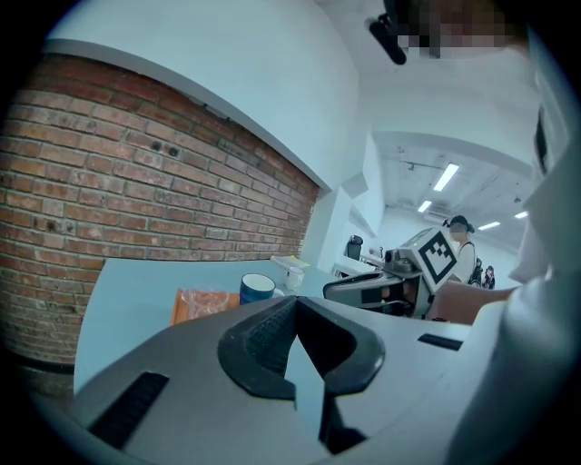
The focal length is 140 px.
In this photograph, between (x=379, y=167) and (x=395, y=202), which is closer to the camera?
(x=379, y=167)

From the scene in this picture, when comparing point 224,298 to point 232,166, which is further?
point 232,166

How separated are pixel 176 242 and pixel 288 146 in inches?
27.00

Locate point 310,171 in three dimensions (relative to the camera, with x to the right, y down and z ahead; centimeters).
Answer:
(11.2, -39.3, 86.1)

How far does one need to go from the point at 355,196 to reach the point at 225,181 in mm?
1246

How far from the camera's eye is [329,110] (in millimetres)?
801

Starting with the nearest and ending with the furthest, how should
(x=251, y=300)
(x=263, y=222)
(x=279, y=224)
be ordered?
1. (x=251, y=300)
2. (x=263, y=222)
3. (x=279, y=224)

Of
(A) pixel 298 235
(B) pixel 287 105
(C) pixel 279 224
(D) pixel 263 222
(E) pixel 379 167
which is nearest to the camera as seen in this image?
(B) pixel 287 105

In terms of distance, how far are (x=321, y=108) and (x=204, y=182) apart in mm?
868

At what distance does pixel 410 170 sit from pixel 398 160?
347 mm

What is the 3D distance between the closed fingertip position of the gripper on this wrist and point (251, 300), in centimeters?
18.7

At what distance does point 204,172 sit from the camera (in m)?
0.500

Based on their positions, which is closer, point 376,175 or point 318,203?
point 318,203

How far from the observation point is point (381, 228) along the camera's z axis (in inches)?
186.64

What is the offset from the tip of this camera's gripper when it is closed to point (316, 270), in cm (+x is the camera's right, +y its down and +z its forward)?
(16.8, 24.7, 89.7)

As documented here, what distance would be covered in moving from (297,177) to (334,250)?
79.9 cm

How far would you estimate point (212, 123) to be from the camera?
0.449 m

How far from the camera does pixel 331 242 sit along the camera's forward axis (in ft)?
4.051

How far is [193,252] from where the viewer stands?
54.7cm

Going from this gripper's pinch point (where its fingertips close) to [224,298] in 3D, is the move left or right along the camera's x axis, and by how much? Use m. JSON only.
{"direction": "left", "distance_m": 0.178}

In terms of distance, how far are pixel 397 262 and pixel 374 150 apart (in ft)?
5.035

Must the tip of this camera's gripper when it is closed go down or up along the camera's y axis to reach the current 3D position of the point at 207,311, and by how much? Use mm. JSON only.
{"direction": "down", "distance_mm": 117}

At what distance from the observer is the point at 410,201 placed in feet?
13.086

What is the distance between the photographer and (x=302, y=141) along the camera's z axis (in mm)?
699

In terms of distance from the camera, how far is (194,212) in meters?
0.514

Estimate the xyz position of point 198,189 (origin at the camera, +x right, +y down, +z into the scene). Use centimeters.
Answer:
(-40.0, -17.5, 50.1)

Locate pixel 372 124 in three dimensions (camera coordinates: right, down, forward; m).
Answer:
(0.765, -1.019, 1.016)
